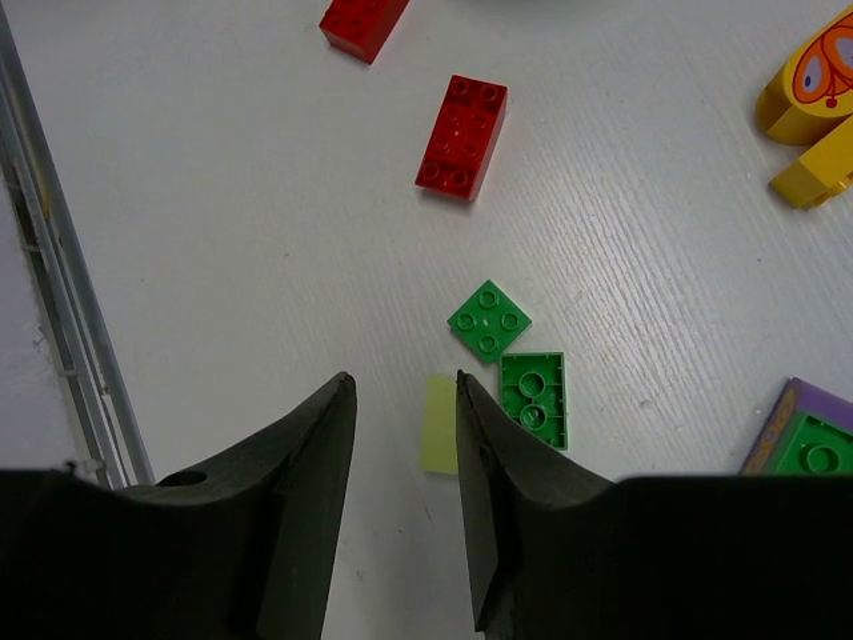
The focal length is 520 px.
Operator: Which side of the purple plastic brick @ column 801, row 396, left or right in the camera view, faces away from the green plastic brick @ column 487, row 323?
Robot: Right.
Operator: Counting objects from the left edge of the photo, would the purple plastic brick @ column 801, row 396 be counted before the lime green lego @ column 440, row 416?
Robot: No.
